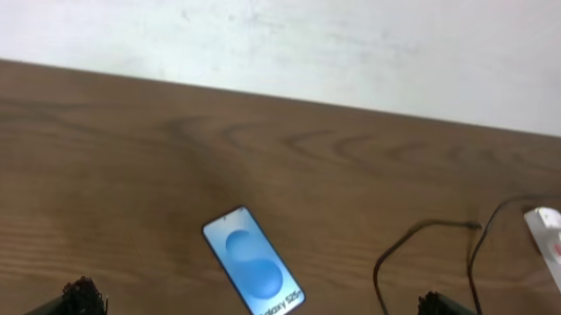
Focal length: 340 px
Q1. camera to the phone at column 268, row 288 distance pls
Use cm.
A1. Depth: 44.6 centimetres.

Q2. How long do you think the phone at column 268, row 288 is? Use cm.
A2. Estimated 15.5 centimetres.

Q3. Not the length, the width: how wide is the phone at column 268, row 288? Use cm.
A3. Close to 7.3 centimetres.

